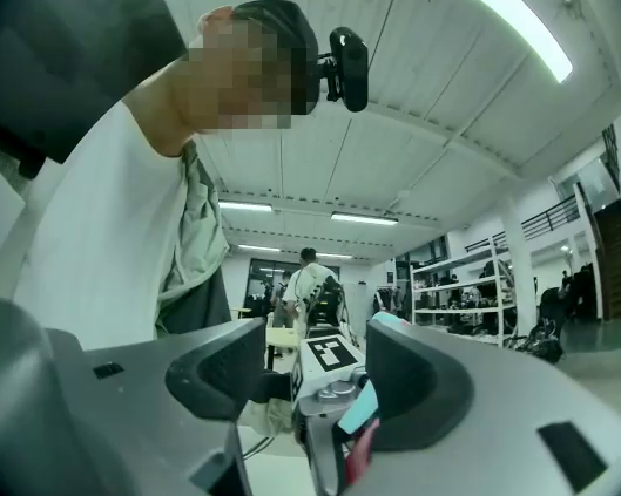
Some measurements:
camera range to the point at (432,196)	2469 mm
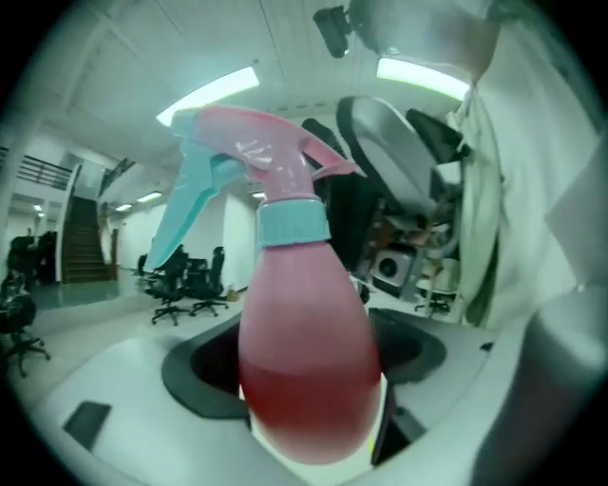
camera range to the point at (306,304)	76 mm
